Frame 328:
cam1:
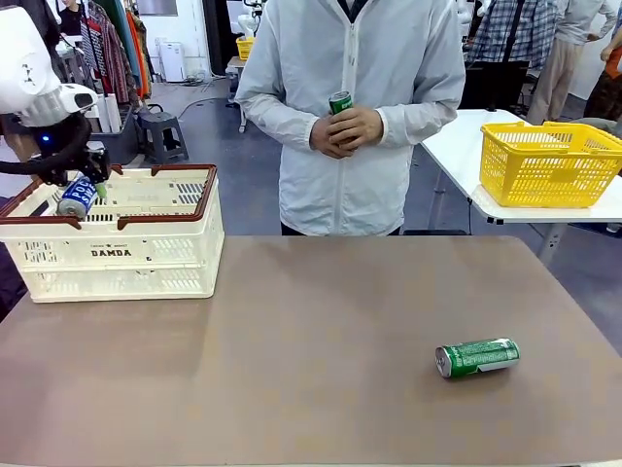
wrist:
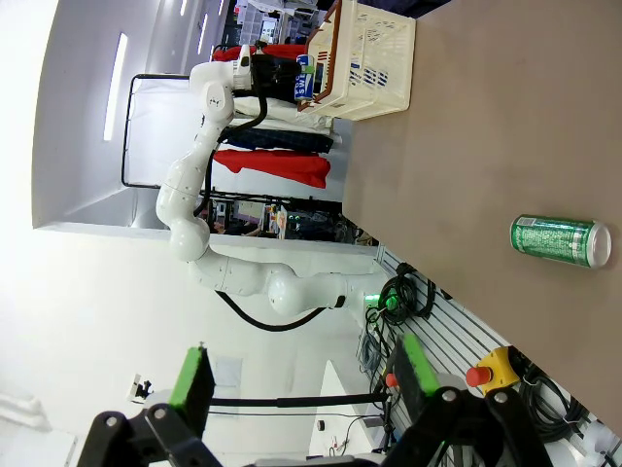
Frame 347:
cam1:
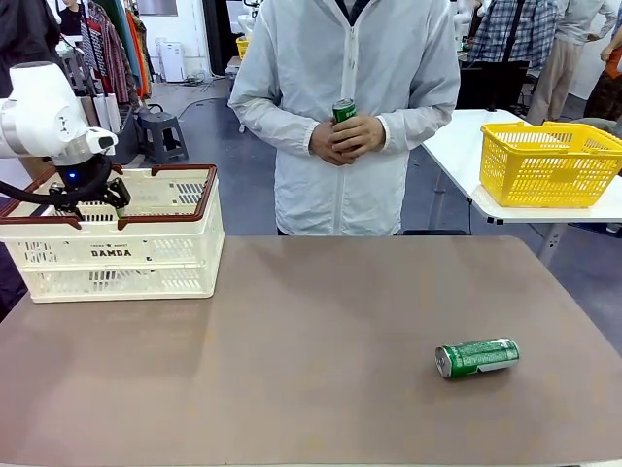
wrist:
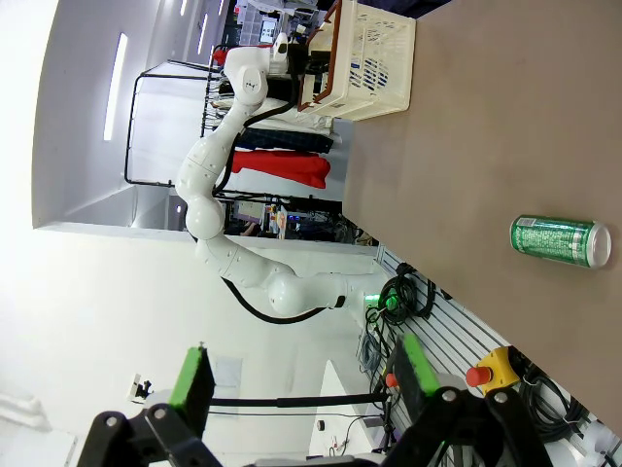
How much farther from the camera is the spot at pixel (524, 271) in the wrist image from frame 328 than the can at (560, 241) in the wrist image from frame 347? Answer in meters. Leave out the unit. 0.105
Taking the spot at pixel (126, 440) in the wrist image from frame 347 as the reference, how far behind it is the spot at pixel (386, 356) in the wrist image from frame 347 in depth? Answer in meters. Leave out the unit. 0.972
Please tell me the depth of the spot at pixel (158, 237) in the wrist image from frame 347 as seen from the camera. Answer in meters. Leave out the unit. 1.877
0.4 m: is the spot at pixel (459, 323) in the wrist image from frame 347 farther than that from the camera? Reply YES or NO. YES.
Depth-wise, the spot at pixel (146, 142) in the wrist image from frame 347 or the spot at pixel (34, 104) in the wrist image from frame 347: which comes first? spot at pixel (34, 104) in the wrist image from frame 347
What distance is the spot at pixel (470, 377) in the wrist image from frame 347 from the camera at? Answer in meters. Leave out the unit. 0.561
